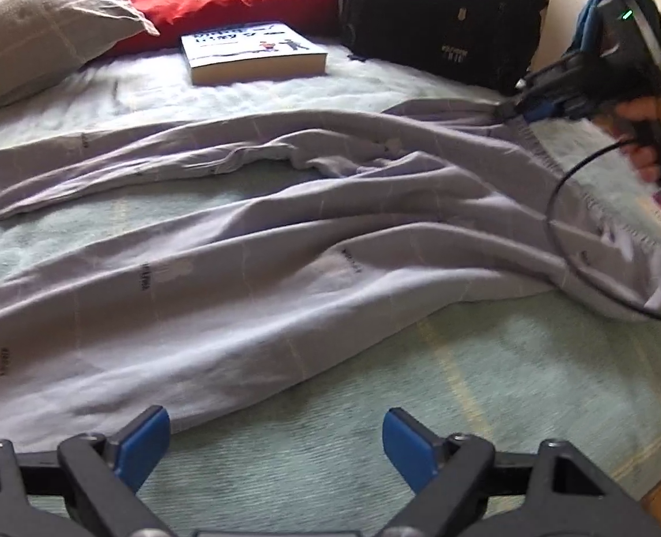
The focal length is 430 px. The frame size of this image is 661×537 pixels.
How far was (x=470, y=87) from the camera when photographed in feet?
2.055

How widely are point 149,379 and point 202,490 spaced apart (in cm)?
5.6

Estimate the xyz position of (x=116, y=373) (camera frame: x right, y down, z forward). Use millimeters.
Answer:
(-95, 46, 171)

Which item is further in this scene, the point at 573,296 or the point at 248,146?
the point at 248,146

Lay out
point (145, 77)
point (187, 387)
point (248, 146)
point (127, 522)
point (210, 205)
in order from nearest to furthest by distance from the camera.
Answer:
1. point (127, 522)
2. point (187, 387)
3. point (210, 205)
4. point (248, 146)
5. point (145, 77)

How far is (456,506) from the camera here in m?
0.069

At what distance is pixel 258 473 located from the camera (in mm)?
150

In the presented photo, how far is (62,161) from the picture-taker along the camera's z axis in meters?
0.298

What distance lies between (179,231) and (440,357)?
16.7 centimetres

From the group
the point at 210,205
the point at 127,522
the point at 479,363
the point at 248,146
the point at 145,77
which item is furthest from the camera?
the point at 145,77

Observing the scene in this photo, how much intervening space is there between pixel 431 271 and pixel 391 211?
0.056 metres

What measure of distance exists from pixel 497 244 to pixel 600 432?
0.416 feet

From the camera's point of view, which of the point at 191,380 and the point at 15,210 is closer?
the point at 191,380

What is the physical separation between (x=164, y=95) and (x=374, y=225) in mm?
345

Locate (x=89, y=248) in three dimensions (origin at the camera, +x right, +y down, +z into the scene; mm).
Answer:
(-140, -15, 225)

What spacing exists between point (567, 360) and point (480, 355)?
6.1 cm

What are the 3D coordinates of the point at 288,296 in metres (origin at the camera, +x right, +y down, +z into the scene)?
(-0.022, 0.014, 0.221)

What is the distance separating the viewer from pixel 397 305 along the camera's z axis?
0.701ft

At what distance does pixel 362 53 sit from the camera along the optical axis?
0.681 m

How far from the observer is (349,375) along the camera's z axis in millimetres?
189

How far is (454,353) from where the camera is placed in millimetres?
206

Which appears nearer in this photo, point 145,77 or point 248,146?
point 248,146

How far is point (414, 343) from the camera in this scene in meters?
0.208
